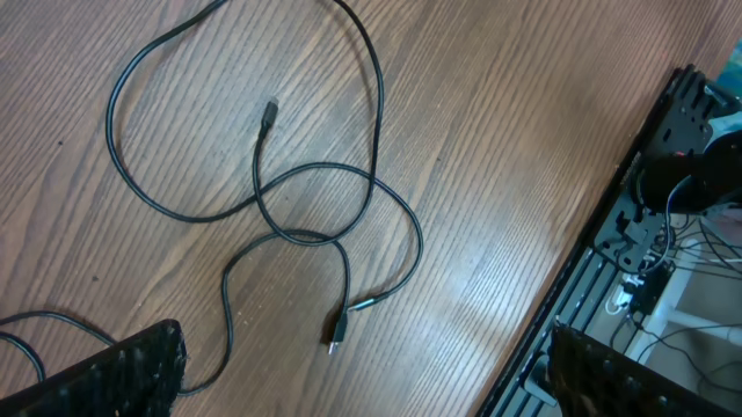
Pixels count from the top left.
Which direction, left or right, aligns the end effector with the connector at (341,324)? Tell me briefly. -> Should be left.
I need the approach-axis distance from the fingertips to the connector at (341,324). A rough figure will do. Tell me briefly. -> 213 mm.
